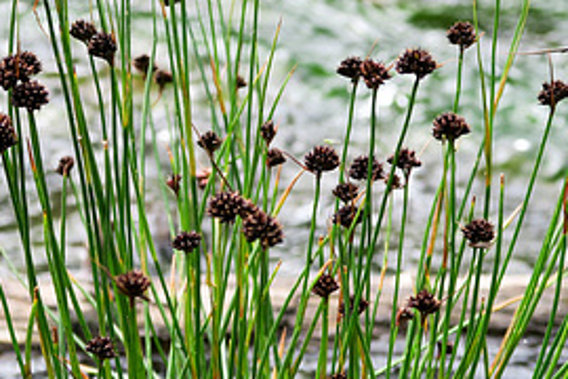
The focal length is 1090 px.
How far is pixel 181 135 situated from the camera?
7.05 ft

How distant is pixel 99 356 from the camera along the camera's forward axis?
1.55 meters

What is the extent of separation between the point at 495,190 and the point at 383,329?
173cm

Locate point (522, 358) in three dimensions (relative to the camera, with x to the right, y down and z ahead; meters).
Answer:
(0.82, 0.58, 3.74)

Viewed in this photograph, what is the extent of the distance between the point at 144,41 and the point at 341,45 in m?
1.17

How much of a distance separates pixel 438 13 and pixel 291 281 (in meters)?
3.71

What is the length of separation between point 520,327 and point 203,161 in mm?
1060

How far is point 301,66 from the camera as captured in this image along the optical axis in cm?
617

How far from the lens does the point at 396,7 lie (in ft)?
23.0

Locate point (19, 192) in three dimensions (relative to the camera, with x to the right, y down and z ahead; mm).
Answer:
(-396, 5, 1628)

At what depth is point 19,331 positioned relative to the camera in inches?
132

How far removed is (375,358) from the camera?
3625 mm

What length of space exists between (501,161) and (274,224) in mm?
4023

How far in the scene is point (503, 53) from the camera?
6.87 m

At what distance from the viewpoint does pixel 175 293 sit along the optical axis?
2.30 metres

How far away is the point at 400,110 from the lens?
5790mm

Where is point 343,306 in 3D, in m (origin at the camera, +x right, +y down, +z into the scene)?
(0.10, 0.19, 1.79)
